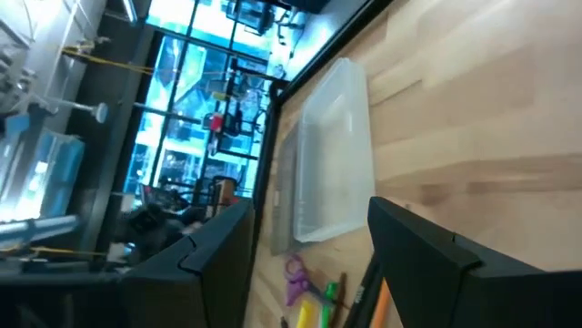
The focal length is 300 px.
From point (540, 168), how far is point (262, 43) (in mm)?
4767

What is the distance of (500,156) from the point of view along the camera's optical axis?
19.0cm

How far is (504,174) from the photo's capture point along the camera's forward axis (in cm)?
18.5

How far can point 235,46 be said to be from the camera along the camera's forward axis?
4423 millimetres

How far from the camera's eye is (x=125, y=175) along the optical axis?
3.870 metres

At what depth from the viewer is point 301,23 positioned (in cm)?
392.9

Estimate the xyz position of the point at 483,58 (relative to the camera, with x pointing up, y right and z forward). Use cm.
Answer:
(7.7, 14.3, 21.7)

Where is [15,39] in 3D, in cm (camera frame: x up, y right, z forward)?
(121.7, -270.6, 290.1)

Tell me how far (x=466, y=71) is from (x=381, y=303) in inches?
7.89

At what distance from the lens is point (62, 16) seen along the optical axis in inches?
137.18

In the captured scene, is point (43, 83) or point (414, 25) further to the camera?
point (43, 83)

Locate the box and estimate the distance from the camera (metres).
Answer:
(336, 156), 0.406 metres

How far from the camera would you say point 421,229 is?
7.9cm

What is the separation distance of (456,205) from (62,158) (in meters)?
4.406

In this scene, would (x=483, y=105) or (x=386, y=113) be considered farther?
(x=386, y=113)

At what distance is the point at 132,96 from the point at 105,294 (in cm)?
457.3

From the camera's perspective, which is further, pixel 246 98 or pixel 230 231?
pixel 246 98

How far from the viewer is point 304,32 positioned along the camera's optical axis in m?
3.903
